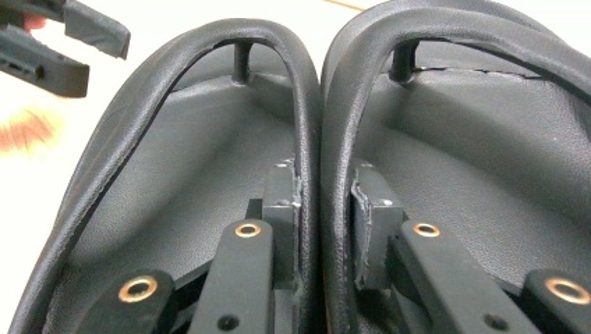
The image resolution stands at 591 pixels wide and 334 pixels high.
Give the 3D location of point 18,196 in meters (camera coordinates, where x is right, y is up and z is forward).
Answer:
(-0.200, -0.022, 0.218)

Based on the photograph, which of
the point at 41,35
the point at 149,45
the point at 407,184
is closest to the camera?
the point at 407,184

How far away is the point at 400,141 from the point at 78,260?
0.15 m

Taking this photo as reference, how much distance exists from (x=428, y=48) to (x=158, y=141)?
0.536ft

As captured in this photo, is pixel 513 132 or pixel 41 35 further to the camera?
pixel 41 35

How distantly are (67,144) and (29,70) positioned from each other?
9.9 cm

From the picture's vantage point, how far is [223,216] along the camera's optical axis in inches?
5.35

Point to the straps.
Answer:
[321,139]

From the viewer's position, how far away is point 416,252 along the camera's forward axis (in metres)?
0.06

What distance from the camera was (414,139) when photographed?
0.491 feet

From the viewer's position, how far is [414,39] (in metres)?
0.10

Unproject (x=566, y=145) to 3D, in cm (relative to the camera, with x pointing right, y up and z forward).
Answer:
(12.8, 1.0, 14.2)

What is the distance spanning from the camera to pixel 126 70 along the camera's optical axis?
0.882 feet

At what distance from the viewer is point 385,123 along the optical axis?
15.9 centimetres

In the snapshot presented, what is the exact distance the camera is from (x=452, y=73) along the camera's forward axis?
17.6cm

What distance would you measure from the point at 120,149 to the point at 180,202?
4.1 centimetres

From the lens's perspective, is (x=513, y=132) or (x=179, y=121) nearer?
(x=513, y=132)

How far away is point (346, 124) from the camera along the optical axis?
90 millimetres
